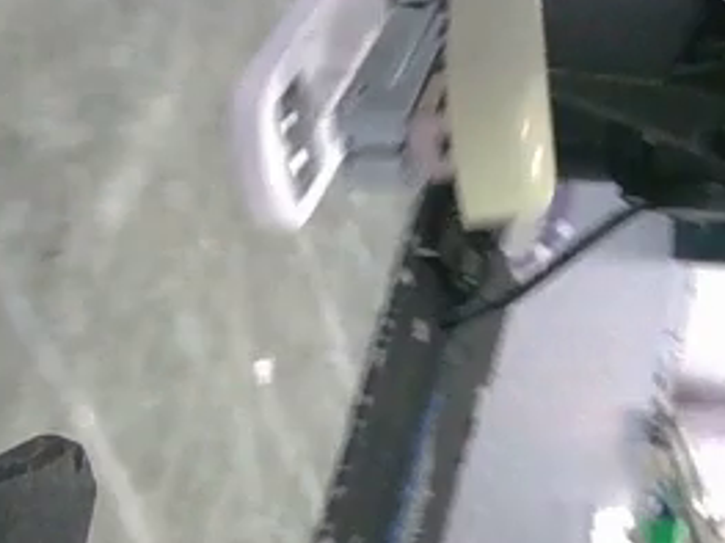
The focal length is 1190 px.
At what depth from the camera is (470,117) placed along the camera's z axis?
0.201m

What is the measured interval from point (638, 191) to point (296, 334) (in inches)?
7.66

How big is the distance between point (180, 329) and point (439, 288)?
19.6 centimetres

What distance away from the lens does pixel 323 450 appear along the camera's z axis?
469 mm

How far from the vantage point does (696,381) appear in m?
2.285

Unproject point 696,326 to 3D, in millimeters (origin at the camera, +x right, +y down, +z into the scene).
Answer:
(604, 100, 2101)

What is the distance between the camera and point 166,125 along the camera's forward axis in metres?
0.367

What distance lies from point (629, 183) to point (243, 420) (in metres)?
0.232

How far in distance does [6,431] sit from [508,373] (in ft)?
1.235

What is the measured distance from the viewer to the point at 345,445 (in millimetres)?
487

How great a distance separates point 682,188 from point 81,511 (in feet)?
1.415

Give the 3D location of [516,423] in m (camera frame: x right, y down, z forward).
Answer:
(0.089, 0.086, 0.669)

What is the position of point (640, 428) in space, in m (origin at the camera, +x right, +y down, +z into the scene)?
(0.228, 0.128, 0.951)

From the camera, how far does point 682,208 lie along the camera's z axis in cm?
54.6

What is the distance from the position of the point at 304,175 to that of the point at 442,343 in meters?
0.351

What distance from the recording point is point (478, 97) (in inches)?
7.94

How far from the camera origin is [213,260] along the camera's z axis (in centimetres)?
39.4

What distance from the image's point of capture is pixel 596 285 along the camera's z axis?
31.19 inches

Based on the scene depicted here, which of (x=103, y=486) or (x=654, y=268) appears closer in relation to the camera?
(x=103, y=486)
